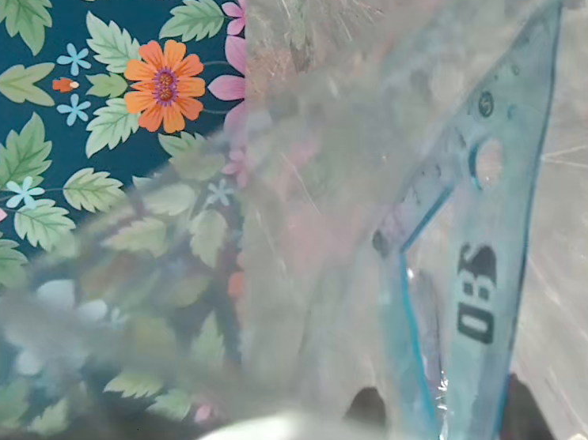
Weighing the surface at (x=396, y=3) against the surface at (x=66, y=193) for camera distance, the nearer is the surface at (x=396, y=3).
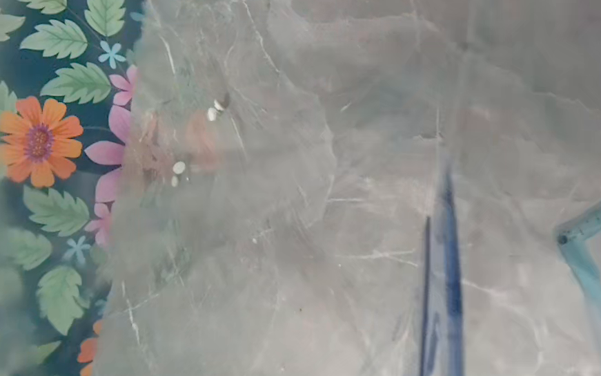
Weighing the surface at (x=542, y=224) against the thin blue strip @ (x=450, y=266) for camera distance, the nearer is the surface at (x=542, y=224).
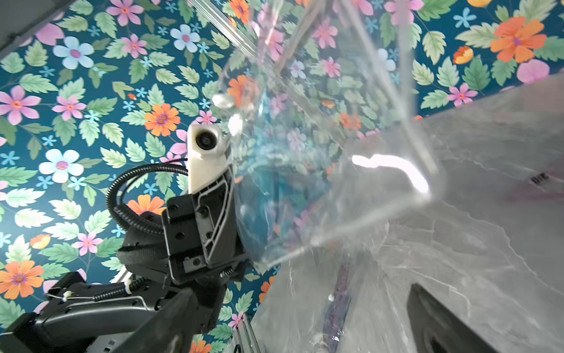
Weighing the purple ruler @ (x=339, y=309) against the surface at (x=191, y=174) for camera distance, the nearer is the surface at (x=191, y=174).
